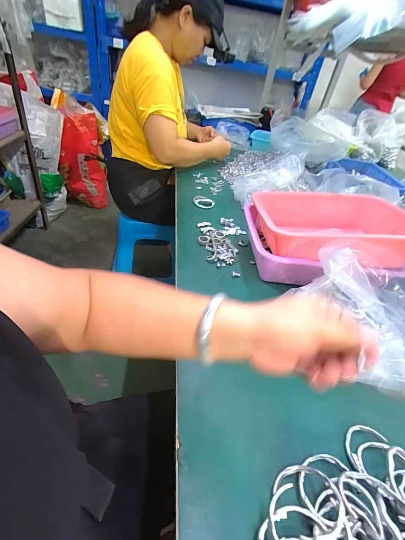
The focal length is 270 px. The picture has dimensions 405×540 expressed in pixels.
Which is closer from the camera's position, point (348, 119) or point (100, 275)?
point (100, 275)

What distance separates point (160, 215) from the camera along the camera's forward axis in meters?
1.04

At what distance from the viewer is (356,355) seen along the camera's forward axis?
217mm

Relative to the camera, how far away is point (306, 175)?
91.6 centimetres

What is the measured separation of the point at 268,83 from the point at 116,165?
1050 mm

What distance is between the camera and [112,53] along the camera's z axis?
2098 millimetres

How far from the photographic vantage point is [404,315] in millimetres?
311

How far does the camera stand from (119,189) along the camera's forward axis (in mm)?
961

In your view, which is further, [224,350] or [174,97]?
[174,97]

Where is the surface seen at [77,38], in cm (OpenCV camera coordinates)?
(-92.8, -170.9, 196.1)

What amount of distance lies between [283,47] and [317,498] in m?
1.61

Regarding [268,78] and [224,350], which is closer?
[224,350]

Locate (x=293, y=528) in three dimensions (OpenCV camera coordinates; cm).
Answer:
(8.5, 24.0, 24.7)

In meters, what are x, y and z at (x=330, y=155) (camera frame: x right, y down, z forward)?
(0.504, -0.451, 1.045)

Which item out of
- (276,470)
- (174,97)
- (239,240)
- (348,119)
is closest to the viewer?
(276,470)

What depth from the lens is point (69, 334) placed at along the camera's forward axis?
262mm

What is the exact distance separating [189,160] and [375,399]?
31.44 inches

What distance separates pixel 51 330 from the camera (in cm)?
24.3

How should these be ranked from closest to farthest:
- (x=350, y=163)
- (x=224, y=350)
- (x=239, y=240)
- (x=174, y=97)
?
(x=224, y=350) < (x=239, y=240) < (x=174, y=97) < (x=350, y=163)

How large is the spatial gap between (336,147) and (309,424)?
1.06 metres

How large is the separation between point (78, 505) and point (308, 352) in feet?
0.76

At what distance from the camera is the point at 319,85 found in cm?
231.0

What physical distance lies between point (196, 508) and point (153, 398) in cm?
27.4
